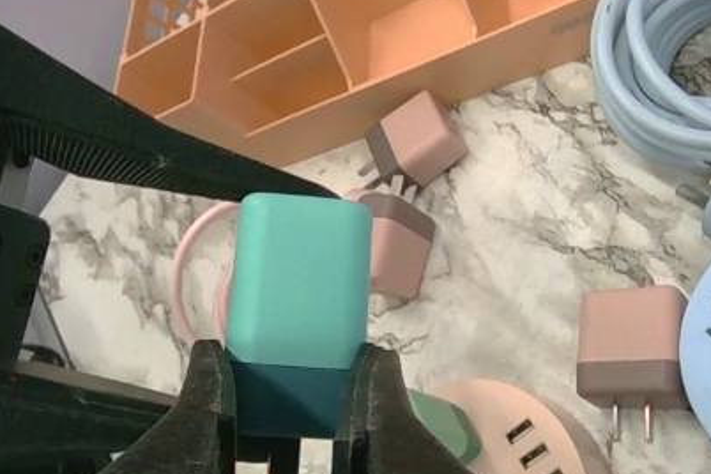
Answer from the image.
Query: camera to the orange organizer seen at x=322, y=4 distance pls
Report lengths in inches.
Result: 16.8 in
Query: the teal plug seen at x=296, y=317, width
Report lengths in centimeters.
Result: 2.6 cm
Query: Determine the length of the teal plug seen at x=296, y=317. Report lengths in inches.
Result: 1.7 in
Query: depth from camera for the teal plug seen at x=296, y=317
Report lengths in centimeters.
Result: 14.1 cm
